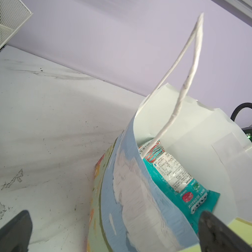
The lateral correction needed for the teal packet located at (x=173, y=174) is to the right.
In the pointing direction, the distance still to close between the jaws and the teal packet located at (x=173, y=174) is 5.9 inches.
